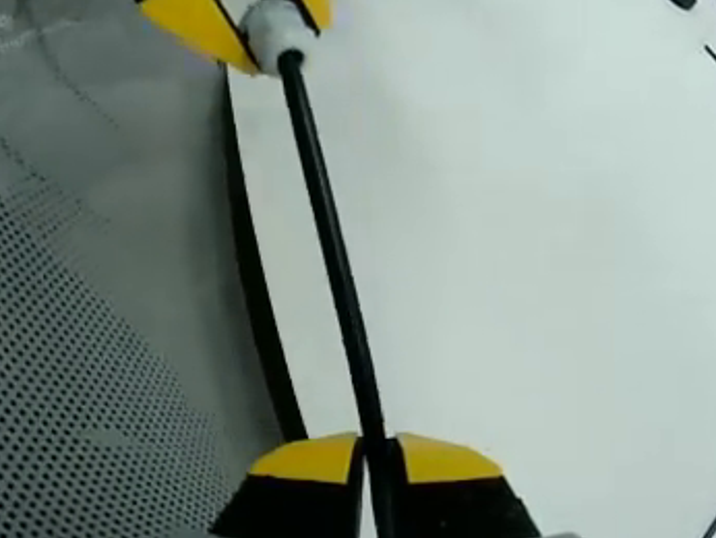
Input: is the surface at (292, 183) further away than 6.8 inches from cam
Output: Yes
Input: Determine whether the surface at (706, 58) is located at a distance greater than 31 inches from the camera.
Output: No
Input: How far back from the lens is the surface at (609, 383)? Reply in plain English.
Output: Looks like 9.4 inches.
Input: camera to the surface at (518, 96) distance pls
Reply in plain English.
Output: About 13.5 inches.
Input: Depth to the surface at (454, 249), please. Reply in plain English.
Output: Depth: 10.8 inches.
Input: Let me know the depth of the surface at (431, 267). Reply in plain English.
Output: The surface at (431, 267) sits about 10.5 inches away.
